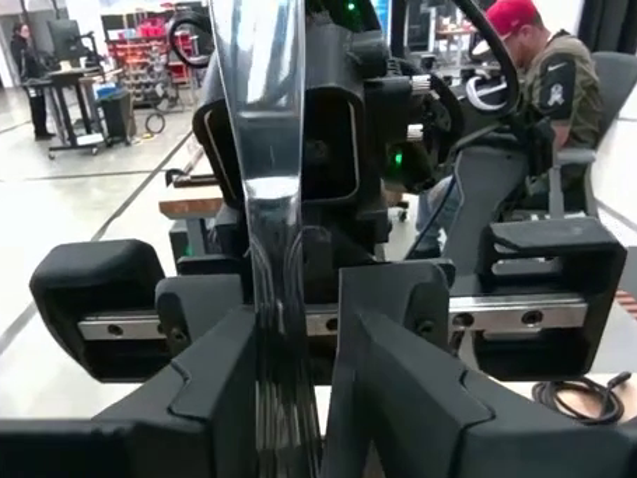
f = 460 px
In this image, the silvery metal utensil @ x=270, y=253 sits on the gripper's left.
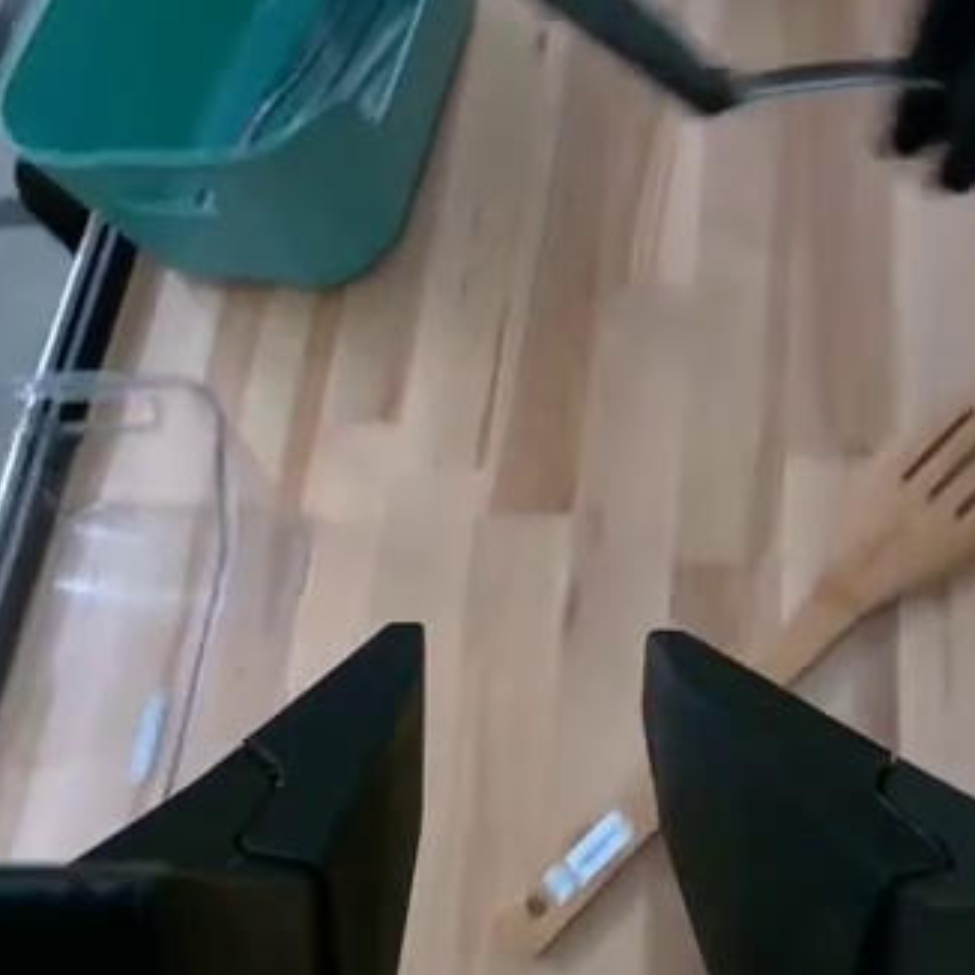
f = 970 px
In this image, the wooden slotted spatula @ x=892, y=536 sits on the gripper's right.
